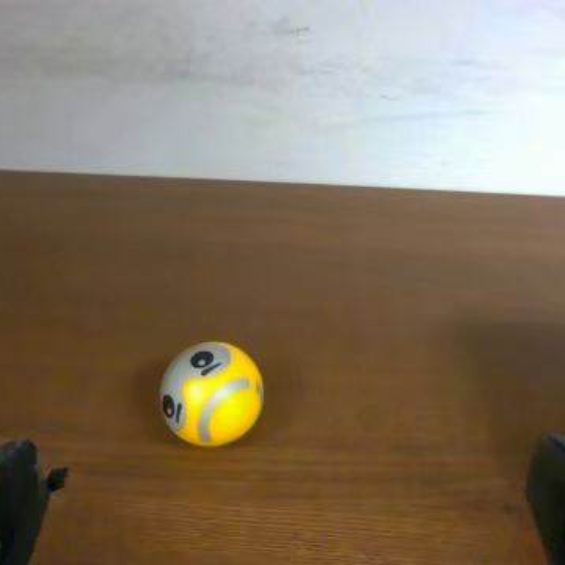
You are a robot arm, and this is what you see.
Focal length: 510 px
**Determine whether the yellow ball at pixel (x=212, y=383) is positioned to the right of the gripper in the frame.**
no

**Along the approach direction, how far is the yellow ball at pixel (x=212, y=383) past the fingertips in cm?**
14.7 centimetres

